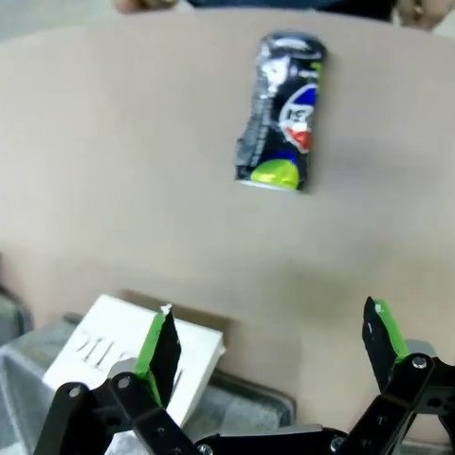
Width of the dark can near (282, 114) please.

4.3 cm

